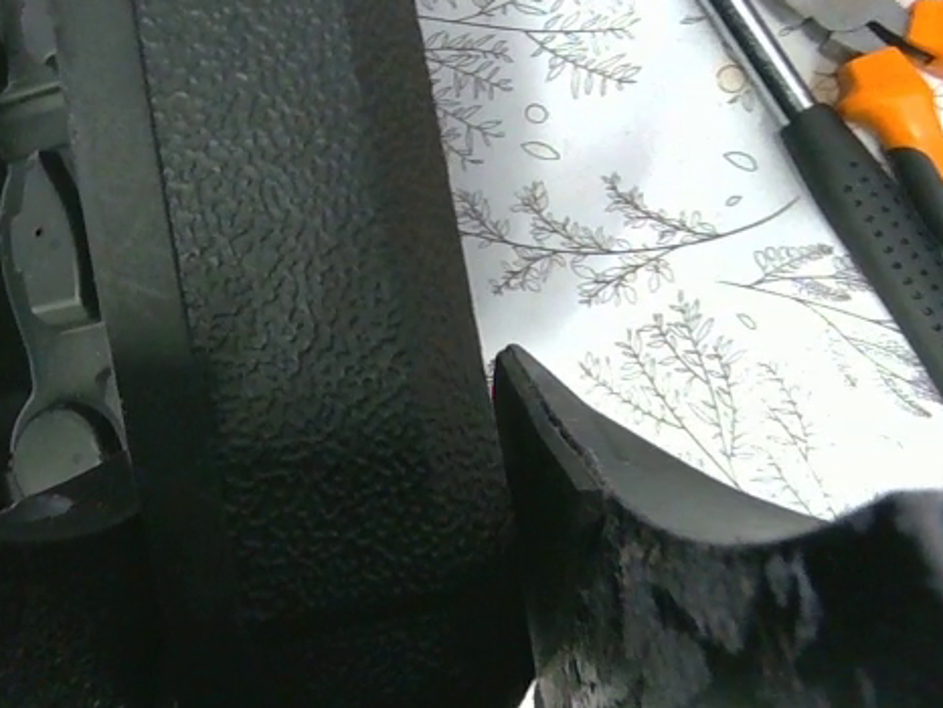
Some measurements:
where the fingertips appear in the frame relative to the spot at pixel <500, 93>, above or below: below
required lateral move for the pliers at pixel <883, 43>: right
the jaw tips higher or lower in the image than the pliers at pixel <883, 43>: lower
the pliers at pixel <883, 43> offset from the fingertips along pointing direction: 0.090 m
